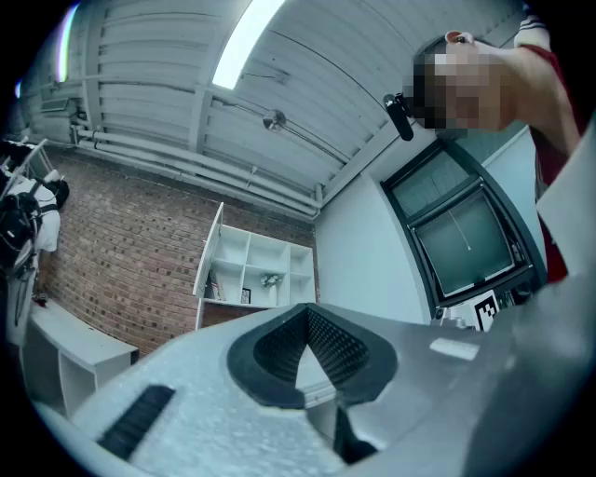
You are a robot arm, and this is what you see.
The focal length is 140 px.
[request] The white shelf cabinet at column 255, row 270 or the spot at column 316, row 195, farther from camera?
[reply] the spot at column 316, row 195
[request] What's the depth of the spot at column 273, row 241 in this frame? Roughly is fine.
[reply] 1.4 metres
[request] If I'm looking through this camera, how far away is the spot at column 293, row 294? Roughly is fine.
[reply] 1.4 metres
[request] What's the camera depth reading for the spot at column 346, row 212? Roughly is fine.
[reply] 1.7 metres
